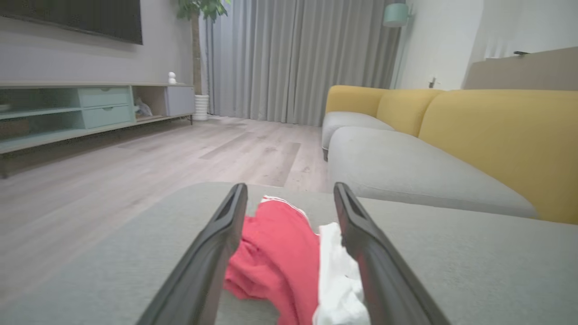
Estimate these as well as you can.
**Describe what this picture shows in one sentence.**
A gripper's two dark fingers reach over red and white fabric on a grey surface in a living room with a yellow and grey sofa, a low TV cabinet, a plant and grey curtains.

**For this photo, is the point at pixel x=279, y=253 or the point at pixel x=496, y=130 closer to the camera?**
the point at pixel x=279, y=253

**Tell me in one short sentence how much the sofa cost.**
The photo can't show what the sofa cost.

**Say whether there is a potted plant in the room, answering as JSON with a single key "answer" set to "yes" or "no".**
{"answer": "yes"}

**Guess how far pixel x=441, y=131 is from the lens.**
126.2 centimeters

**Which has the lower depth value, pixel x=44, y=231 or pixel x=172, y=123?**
pixel x=44, y=231

